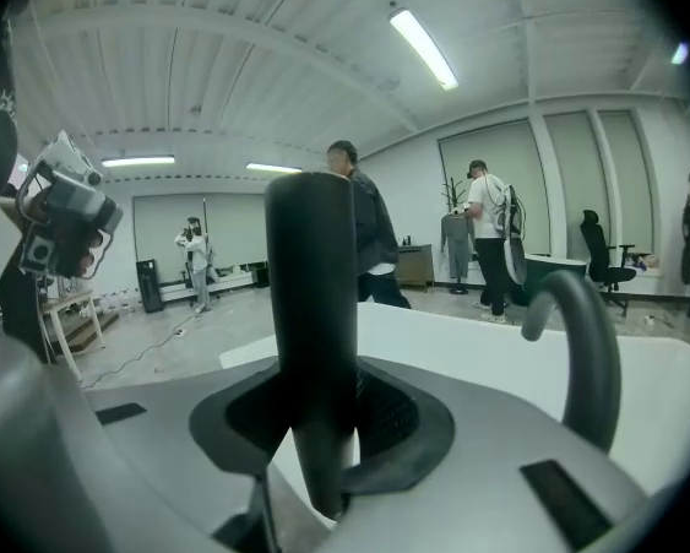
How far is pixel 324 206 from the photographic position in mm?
92

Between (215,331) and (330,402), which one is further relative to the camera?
(215,331)

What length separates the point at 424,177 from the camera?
2688mm

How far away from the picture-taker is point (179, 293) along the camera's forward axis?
9.999 ft

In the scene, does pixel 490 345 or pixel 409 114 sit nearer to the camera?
pixel 490 345

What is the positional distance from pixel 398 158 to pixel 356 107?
126.0 centimetres

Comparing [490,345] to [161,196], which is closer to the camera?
[490,345]

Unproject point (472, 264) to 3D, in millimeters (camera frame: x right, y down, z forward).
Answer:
(1869, -160, 2449)

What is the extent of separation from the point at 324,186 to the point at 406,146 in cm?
360.6

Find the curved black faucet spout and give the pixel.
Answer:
[577,331]

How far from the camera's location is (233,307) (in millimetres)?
2788

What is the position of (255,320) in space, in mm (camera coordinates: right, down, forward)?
(-1130, 575, 2174)

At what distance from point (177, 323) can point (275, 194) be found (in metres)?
3.15

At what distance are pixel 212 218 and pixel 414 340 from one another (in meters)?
4.64

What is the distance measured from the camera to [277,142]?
8.281ft

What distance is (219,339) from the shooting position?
1679 millimetres

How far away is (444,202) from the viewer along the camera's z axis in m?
2.59

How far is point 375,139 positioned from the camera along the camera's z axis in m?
2.83
